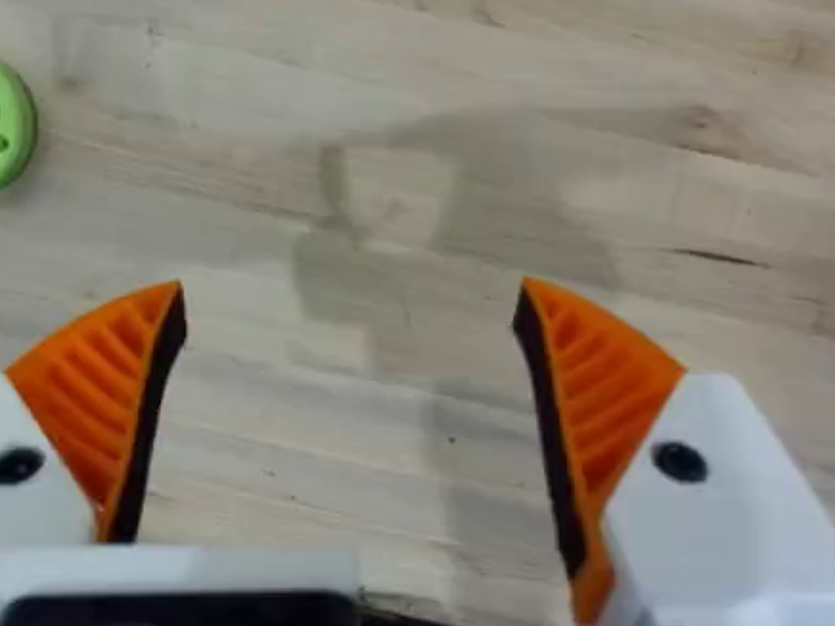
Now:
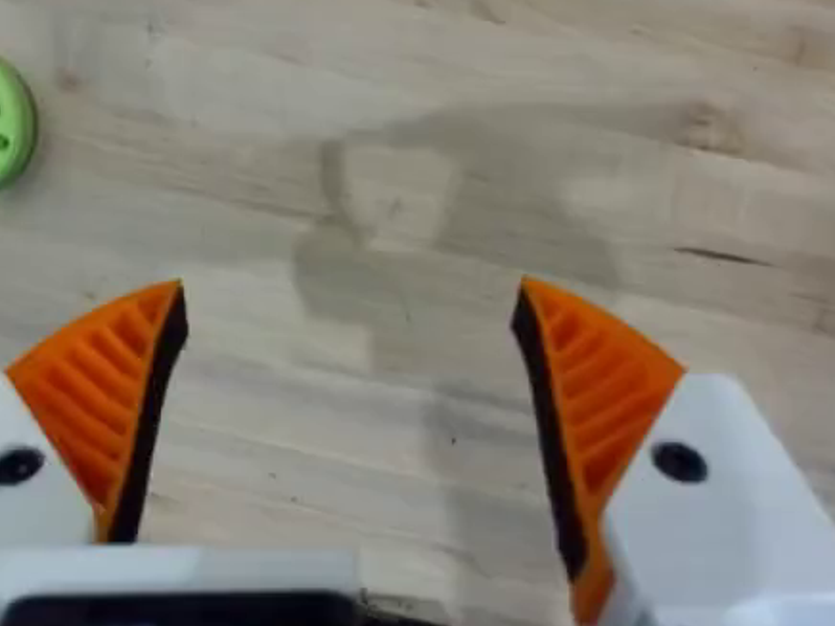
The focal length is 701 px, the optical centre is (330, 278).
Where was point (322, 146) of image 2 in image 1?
[322, 148]
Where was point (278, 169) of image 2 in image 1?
[278, 170]
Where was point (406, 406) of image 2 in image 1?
[405, 407]
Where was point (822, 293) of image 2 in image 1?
[820, 296]
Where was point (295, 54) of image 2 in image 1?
[295, 56]
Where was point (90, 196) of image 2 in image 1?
[90, 196]
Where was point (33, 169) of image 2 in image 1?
[32, 170]
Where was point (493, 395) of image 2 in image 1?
[491, 395]
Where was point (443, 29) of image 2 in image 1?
[443, 31]
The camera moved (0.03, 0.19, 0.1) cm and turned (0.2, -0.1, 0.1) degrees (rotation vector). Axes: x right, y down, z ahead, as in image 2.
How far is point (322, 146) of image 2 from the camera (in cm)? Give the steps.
Same point in image 1: (322, 148)
Lens distortion: small
Without the rotation = (322, 148) rotated by (-0.2, 0.1, -0.1) degrees = (323, 151)
Shift in y = 151 - 146 = 5 px, too small to triangulate
Depth: about 43.0 cm
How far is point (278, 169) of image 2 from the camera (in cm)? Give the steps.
Same point in image 1: (278, 170)
Lens distortion: small
Without the rotation = (278, 170) rotated by (-0.2, 0.1, -0.1) degrees = (279, 173)
Shift in y = 173 - 169 = 4 px, too small to triangulate
Depth: about 43.4 cm
